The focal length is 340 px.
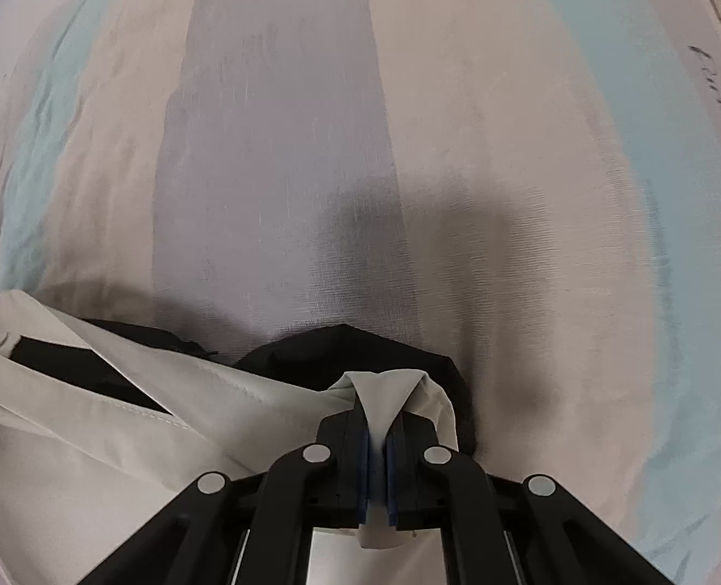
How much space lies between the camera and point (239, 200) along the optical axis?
0.172 metres

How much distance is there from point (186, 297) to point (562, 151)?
21.9 cm

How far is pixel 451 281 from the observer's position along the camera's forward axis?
147mm

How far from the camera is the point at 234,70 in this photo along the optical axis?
0.605ft

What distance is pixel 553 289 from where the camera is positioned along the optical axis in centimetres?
14.0

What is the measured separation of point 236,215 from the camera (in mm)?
171

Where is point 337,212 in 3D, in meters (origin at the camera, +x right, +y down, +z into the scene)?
(-0.011, -0.039, 0.159)

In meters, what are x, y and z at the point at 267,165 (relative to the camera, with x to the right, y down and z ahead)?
(-0.051, -0.070, 0.170)

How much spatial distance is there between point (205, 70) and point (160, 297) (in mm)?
166

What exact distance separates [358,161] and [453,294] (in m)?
0.081

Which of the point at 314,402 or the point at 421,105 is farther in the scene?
the point at 421,105

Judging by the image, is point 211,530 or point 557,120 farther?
point 557,120

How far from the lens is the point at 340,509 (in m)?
0.064

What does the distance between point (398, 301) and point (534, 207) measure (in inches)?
3.22

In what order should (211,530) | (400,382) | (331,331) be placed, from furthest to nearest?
1. (331,331)
2. (400,382)
3. (211,530)

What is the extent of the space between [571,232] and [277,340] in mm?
152

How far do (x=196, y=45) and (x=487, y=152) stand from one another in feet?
0.786

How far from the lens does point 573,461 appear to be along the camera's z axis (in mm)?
130

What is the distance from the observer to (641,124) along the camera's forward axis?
13.9cm

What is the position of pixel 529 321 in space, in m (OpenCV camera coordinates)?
(0.077, 0.013, 0.140)

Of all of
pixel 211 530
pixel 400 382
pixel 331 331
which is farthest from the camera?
pixel 331 331

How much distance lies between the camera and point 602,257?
0.137 metres

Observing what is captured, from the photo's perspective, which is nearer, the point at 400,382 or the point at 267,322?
the point at 400,382
